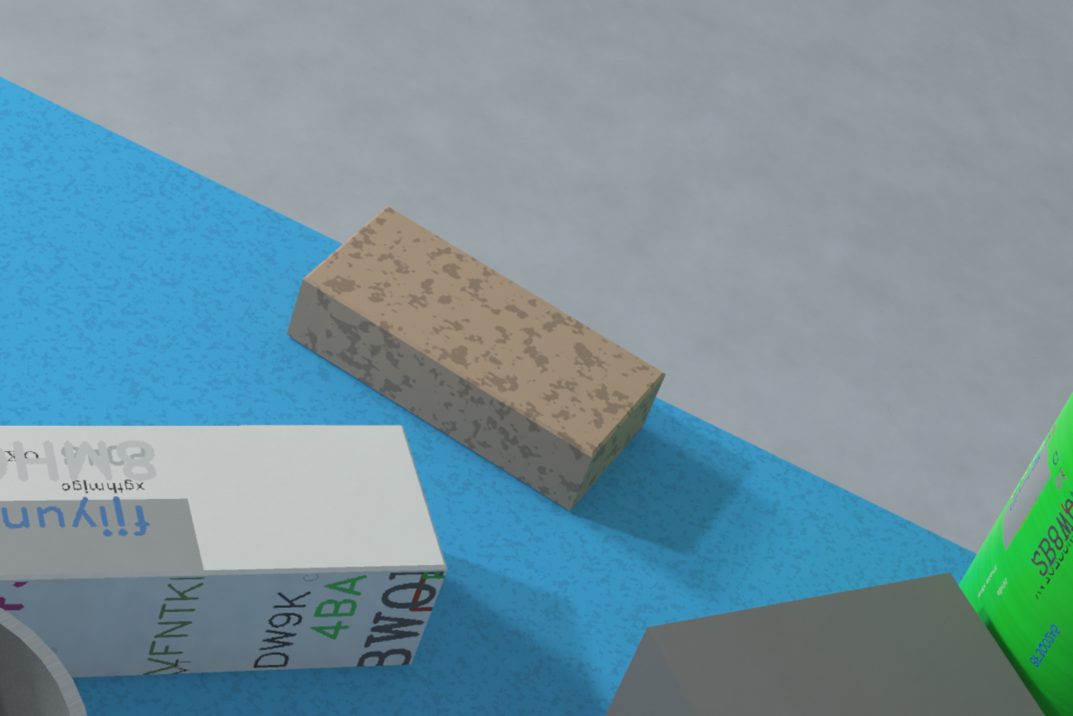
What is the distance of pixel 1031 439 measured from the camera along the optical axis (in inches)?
82.62

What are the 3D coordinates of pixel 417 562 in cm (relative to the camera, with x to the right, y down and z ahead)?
(-2.7, 4.6, 57.9)

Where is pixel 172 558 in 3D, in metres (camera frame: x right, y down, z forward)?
(-0.079, 0.044, 0.560)

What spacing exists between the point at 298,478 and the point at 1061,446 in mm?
173

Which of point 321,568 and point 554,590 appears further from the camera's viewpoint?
point 554,590

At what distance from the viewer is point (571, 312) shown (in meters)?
2.052

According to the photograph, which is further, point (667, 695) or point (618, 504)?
point (618, 504)

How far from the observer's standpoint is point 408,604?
1.926ft

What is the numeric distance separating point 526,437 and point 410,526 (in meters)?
0.071

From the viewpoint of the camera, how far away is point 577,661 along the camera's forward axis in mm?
620

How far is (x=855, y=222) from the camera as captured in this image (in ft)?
7.365

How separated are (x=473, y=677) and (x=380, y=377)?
9.4 centimetres

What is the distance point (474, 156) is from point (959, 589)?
62.64 inches

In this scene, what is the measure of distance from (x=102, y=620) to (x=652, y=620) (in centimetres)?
14.5

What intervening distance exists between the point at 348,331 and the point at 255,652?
10.8cm

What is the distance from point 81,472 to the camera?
571 mm

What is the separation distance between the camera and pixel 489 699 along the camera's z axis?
1.981ft

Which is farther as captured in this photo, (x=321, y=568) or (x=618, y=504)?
(x=618, y=504)

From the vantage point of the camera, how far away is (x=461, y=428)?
25.95 inches

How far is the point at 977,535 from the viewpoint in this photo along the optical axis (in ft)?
6.551

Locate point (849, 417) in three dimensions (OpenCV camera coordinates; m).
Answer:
(0.251, 0.047, 2.055)
